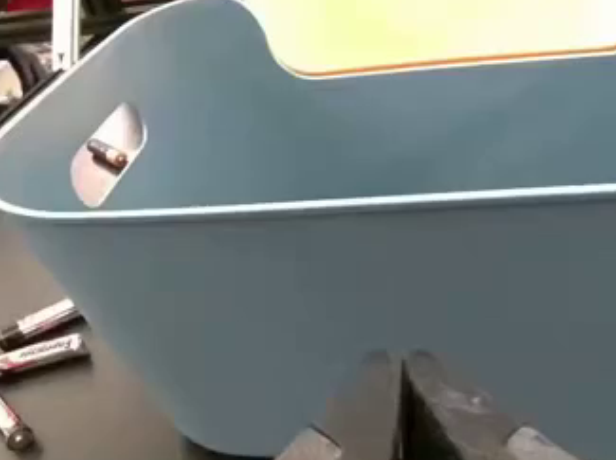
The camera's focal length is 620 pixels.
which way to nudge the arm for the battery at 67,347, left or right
Left
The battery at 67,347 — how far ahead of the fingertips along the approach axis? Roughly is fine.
0.15 m
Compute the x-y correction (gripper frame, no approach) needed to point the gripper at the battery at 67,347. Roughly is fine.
0.13 m left, then 0.07 m down
